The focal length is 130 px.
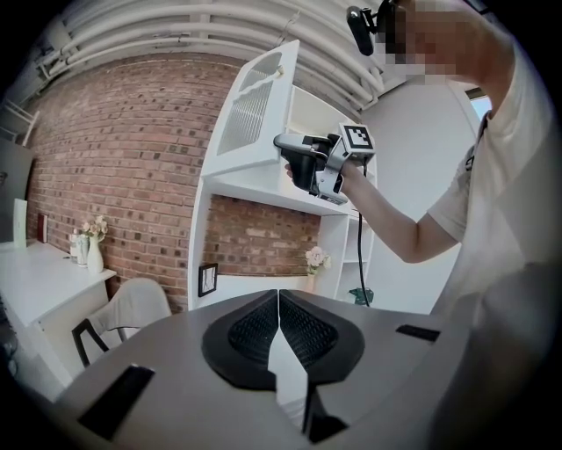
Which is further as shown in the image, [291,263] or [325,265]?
[291,263]

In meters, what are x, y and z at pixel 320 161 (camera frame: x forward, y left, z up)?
(0.241, -0.081, 0.127)

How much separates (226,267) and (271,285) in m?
0.291

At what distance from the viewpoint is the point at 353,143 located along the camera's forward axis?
0.628ft

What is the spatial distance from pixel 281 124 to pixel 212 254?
70.3 centimetres

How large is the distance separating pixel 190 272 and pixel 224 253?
0.328 metres

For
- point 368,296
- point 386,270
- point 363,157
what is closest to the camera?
point 363,157

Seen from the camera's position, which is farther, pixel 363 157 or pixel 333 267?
pixel 333 267

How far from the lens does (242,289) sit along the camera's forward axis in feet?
2.268

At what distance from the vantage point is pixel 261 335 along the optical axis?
0.243 feet

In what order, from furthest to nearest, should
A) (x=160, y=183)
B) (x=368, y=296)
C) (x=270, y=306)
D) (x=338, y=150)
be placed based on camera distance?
(x=368, y=296), (x=160, y=183), (x=338, y=150), (x=270, y=306)

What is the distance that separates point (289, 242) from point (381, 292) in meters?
0.875

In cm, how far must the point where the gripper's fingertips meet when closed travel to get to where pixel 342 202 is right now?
19.8

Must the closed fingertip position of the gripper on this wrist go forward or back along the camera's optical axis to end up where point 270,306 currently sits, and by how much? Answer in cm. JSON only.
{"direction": "back", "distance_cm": 1.8}

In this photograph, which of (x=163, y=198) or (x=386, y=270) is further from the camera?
(x=386, y=270)

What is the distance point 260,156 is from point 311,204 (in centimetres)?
38.8

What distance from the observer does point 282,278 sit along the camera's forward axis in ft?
2.570

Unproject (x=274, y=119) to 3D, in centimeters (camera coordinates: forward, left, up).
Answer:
(25.6, 1.1, 24.1)

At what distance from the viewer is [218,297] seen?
0.630 m

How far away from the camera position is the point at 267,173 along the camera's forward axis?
469mm

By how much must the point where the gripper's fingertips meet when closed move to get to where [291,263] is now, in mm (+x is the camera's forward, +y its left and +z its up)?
(775, -74, -208)

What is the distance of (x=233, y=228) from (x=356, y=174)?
663mm

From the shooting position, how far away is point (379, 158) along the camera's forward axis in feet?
3.289

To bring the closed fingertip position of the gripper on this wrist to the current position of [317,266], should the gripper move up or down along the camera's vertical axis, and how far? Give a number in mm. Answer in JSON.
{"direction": "down", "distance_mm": 183}

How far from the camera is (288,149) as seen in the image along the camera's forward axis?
0.245m

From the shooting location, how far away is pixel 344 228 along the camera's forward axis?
26.52 inches

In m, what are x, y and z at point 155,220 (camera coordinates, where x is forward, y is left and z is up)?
(0.566, 0.670, 0.027)
